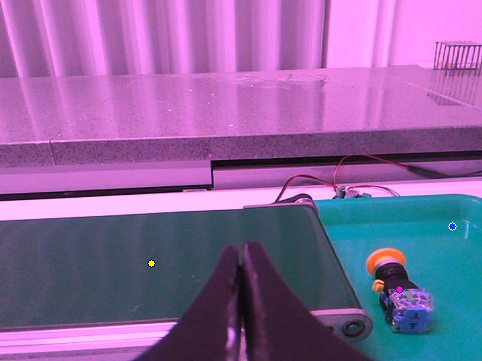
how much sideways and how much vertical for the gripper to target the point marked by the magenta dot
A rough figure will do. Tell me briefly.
111 mm to the right and 99 mm down.

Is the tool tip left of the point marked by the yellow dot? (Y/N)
N

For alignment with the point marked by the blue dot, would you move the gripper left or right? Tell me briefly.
Confirmed: right.

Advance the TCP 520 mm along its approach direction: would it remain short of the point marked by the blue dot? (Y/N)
N

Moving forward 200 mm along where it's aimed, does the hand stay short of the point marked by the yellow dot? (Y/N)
N

